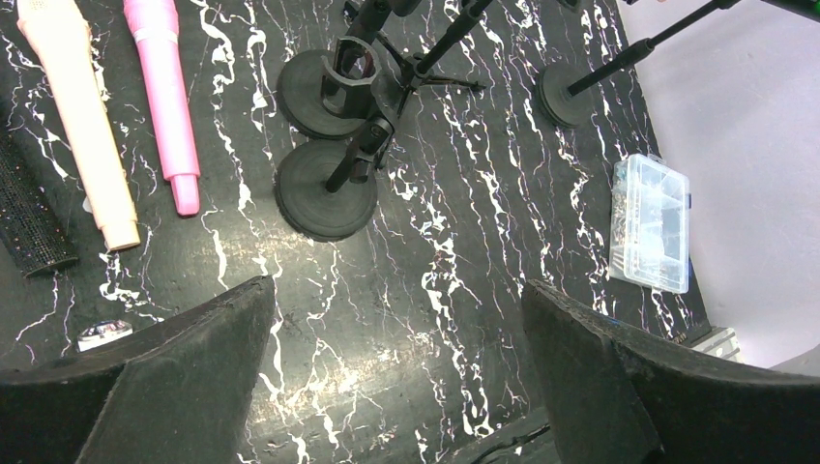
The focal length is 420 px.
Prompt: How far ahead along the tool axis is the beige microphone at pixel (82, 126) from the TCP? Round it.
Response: About 22 centimetres.

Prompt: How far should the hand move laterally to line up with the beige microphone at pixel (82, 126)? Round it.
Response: 28 centimetres to the left, roughly.

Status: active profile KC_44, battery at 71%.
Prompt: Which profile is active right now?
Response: KC_44

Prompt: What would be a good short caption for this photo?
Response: Gripper above a black marbled tabletop

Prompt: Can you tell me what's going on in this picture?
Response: Two dark gripper fingers reach over a black marbled surface holding a beige and a pink tapered object, some black stands with round bases, and a clear plastic case near a pale wall.

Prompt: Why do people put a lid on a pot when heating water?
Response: A lid traps heat and steam, so the water boils faster and uses less energy.

